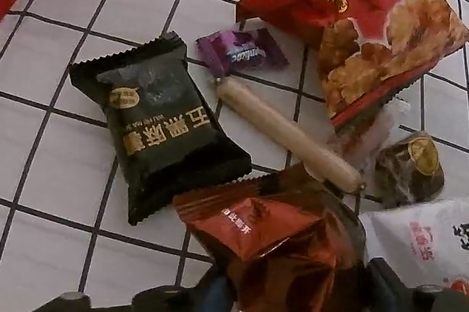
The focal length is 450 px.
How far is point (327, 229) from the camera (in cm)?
12.9
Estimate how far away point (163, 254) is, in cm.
17.0
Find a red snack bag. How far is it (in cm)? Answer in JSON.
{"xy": [379, 24], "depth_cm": 18.4}
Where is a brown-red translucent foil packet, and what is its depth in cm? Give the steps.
Location: (287, 244)
Endpoints: (239, 305), (364, 241)
Span in the image = sqrt((364 - 239)**2 + (305 - 241)**2) = 140 px
Actual span ~ 4.3 cm
Distance from the camera = focal length * actual span / span in the image = 450 * 4.3 / 140 = 13.8 cm
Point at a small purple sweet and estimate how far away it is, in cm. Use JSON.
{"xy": [227, 51], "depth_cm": 20.3}
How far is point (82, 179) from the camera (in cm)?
16.8
